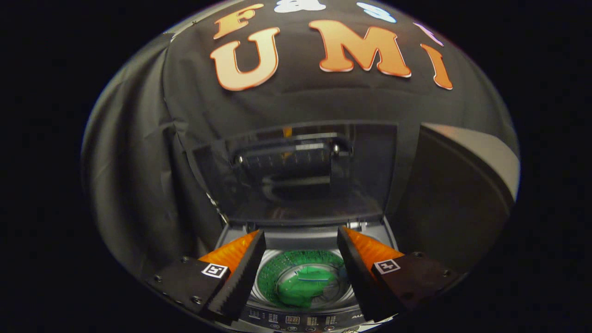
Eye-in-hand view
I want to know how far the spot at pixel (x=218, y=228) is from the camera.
72.4 centimeters
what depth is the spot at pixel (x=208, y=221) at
67.8 centimeters
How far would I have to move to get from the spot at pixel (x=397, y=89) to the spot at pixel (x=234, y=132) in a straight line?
70.2 centimeters
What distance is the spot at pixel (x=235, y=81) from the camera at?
44.6 centimeters
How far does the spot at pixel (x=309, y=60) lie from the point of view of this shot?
38.4 centimeters
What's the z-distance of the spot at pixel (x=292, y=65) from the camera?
40.0 centimeters
